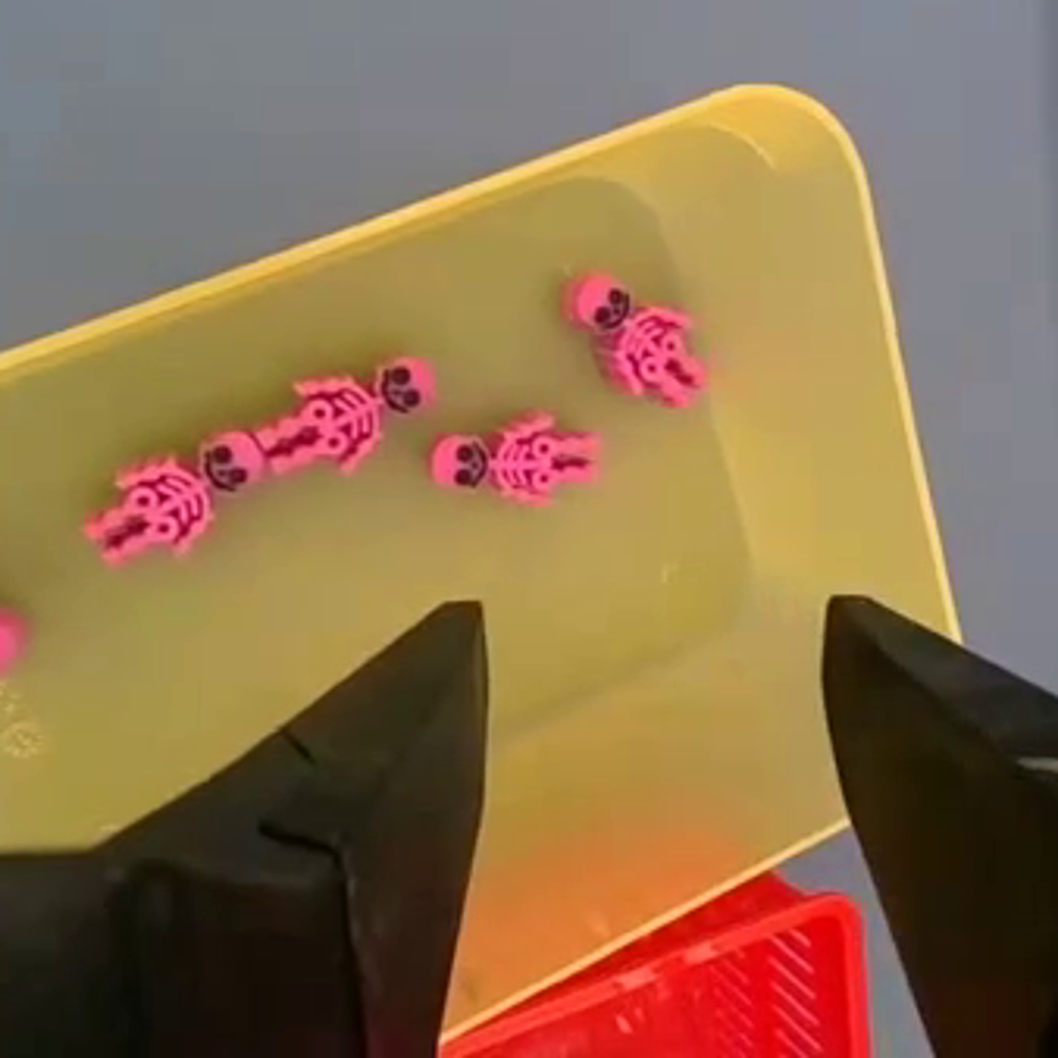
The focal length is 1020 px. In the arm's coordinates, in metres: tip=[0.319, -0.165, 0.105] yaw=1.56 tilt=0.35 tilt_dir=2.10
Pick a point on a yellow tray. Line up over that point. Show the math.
Yellow tray: at (655, 586)
Spot straight below the gripper: (458, 496)
Gap right in the image ~ 0.047 m
Gap up in the image ~ -0.024 m
Image right, in the arm's axes = (cos(yaw), sin(yaw)) = (cos(1.56), sin(1.56)) = (0.011, 1.000)
Image up, in the arm's axes = (-sin(yaw), cos(yaw)) = (-1.000, 0.011)
Move = gap right * image right + gap up * image up = 0.047 * (0.011, 1.000) + (-0.024) * (-1.000, 0.011) = (0.025, 0.047) m
Goal = tip + move = (0.319, -0.165) + (0.025, 0.047) = (0.344, -0.118) m
Length of the move = sqrt(0.025**2 + 0.047**2) = 0.053 m
Lined up before moving (within 0.02 m)? 0.053 >= 0.02, so no
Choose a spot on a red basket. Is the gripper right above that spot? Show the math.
Red basket: at (737, 984)
Spot straight below the gripper: (458, 496)
Gap right in the image ~ 0.050 m
Gap up in the image ~ -0.099 m
Image right, in the arm's axes = (cos(yaw), sin(yaw)) = (cos(1.56), sin(1.56)) = (0.011, 1.000)
Image up, in the arm's axes = (-sin(yaw), cos(yaw)) = (-1.000, 0.011)
Move = gap right * image right + gap up * image up = 0.050 * (0.011, 1.000) + (-0.099) * (-1.000, 0.011) = (0.100, 0.049) m
Goal = tip + move = (0.319, -0.165) + (0.100, 0.049) = (0.419, -0.116) m
Length of the move = sqrt(0.100**2 + 0.049**2) = 0.111 m
Lined up (within 0.02 m)? 0.111 >= 0.02, so no
